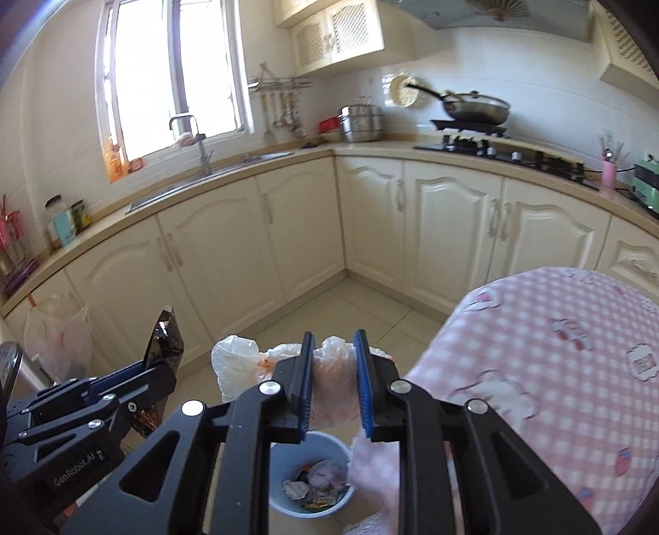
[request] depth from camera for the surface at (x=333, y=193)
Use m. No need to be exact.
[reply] The surface at (x=333, y=193) has a depth from the camera of 1.26 metres.
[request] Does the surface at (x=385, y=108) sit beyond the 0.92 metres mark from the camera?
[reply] Yes.
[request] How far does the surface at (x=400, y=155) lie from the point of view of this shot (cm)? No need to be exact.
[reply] The surface at (x=400, y=155) is at a depth of 90 centimetres.
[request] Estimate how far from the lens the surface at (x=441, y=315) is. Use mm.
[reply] The distance between the lens and the surface at (x=441, y=315) is 1138 millimetres.
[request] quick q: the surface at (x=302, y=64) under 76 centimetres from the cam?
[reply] No.
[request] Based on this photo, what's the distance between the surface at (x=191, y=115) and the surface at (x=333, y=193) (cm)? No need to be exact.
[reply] Measured point to point, the surface at (x=191, y=115) and the surface at (x=333, y=193) are 88 centimetres apart.
